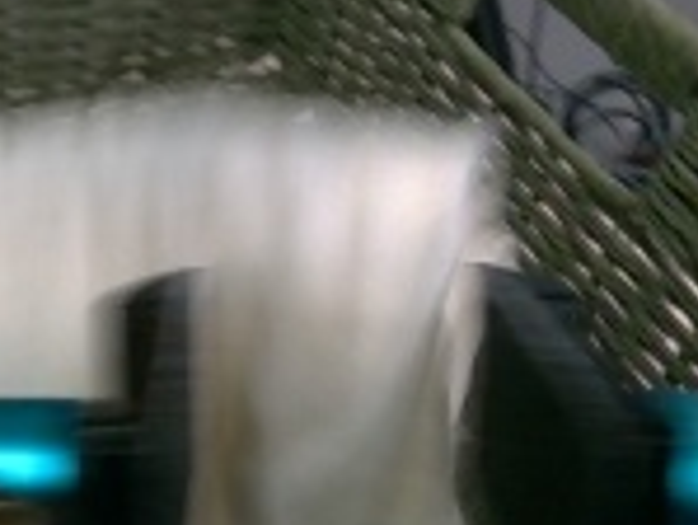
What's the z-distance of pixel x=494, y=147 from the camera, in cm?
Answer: I'd say 30.7 cm.
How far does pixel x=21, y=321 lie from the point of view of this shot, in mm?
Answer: Around 124 mm.
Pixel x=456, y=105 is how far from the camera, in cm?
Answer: Depth: 31.7 cm.
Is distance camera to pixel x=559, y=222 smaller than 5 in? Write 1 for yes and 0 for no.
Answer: 0
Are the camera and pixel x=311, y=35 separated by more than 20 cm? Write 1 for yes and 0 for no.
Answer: 1
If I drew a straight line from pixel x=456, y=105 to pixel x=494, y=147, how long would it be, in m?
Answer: About 0.020 m, straight-line.
